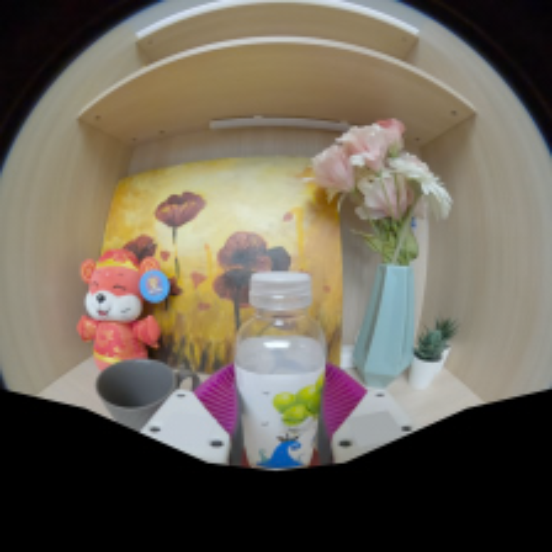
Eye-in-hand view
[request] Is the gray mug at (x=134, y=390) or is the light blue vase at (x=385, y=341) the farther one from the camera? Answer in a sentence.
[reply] Of the gray mug at (x=134, y=390) and the light blue vase at (x=385, y=341), the camera is farther from the light blue vase.
